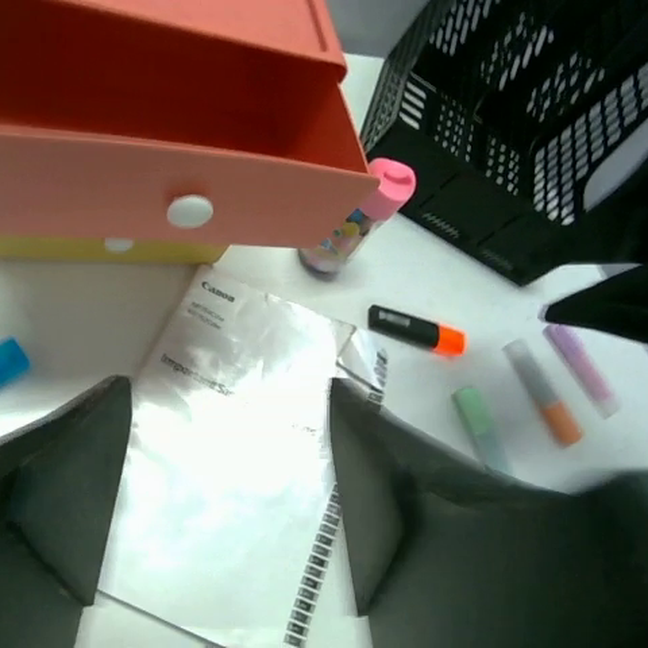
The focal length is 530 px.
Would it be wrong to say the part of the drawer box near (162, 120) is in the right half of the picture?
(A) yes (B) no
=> A
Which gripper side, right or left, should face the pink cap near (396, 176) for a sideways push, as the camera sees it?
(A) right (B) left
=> A
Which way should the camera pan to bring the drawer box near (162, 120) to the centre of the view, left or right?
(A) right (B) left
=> B
